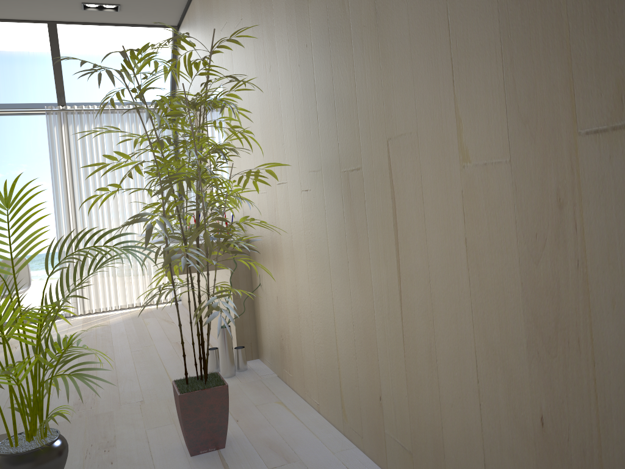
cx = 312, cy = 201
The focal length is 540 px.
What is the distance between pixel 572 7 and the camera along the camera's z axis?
1.05 metres

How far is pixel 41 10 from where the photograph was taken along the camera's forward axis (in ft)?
14.9

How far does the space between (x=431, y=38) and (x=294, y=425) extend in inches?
69.1

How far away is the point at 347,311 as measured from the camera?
2134mm

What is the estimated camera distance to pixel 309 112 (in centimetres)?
233

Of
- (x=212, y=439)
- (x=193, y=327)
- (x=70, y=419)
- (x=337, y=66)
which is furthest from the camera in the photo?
(x=193, y=327)

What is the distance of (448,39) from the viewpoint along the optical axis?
1.41 m

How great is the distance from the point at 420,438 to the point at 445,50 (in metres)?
1.18

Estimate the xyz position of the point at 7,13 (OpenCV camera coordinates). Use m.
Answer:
(-2.56, -1.59, 4.54)

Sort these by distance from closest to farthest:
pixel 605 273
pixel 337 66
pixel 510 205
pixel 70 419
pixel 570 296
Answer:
pixel 605 273 → pixel 570 296 → pixel 510 205 → pixel 337 66 → pixel 70 419

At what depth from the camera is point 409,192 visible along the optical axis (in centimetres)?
164

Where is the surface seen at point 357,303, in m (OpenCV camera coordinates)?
(0.17, 0.39, 2.05)

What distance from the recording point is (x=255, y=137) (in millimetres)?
3121

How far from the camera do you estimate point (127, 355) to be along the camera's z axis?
12.5 ft

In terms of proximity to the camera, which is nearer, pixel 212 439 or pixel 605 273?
pixel 605 273

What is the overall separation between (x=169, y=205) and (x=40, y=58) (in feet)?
48.3

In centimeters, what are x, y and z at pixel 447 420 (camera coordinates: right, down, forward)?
(39, 63, 156)

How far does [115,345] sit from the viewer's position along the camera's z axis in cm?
412

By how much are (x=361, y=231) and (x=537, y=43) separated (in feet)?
3.22

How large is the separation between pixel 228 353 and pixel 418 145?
2029 millimetres

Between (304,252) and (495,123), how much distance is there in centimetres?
141

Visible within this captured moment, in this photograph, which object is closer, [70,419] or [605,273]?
[605,273]

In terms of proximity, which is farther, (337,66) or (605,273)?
(337,66)
